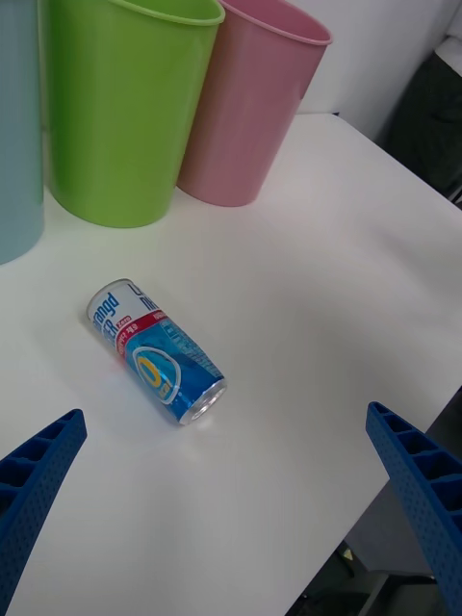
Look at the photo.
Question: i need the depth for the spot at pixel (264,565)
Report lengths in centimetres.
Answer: 28.2

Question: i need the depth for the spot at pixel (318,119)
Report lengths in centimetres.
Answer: 86.0

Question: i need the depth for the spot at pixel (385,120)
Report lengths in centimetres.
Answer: 105.6

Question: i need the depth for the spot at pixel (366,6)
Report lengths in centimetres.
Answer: 71.0

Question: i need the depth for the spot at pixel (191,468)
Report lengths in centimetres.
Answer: 30.6

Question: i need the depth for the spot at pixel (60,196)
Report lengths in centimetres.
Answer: 43.2

